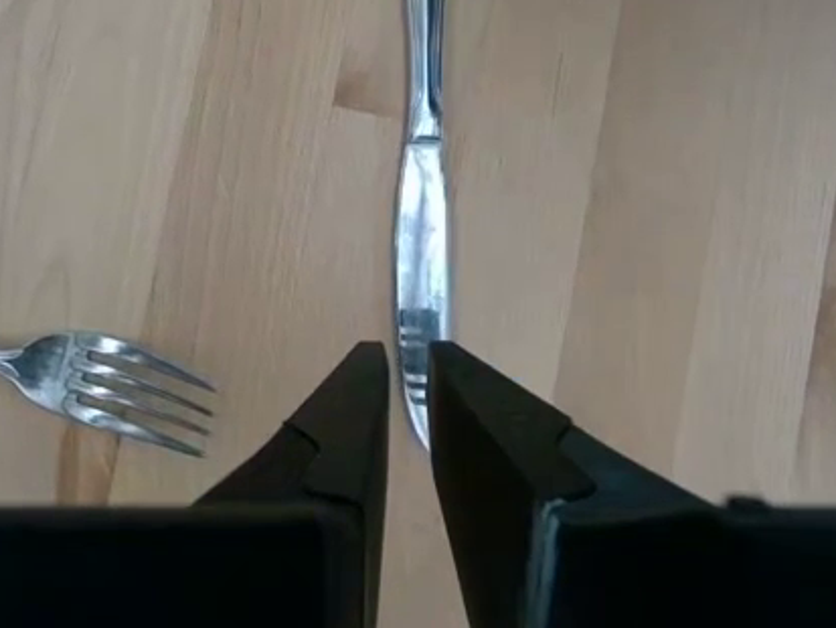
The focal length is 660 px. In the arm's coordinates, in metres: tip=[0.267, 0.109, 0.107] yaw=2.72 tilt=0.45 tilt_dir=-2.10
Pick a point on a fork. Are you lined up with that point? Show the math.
Fork: at (3, 363)
Spot straight below the gripper: (358, 354)
Gap right in the image ~ -0.114 m
Gap up in the image ~ -0.003 m
Image right, in the arm's axes = (cos(yaw), sin(yaw)) = (cos(2.72), sin(2.72)) = (-0.912, 0.409)
Image up, in the arm's axes = (-sin(yaw), cos(yaw)) = (-0.409, -0.912)
Move = gap right * image right + gap up * image up = -0.114 * (-0.912, 0.409) + (-0.003) * (-0.409, -0.912) = (0.105, -0.044) m
New position = tip + move = (0.267, 0.109) + (0.105, -0.044) = (0.372, 0.065) m
Distance to move = sqrt(0.105**2 + (-0.044)**2) = 0.114 m
Lined up (within 0.02 m)? 0.114 >= 0.02, so no
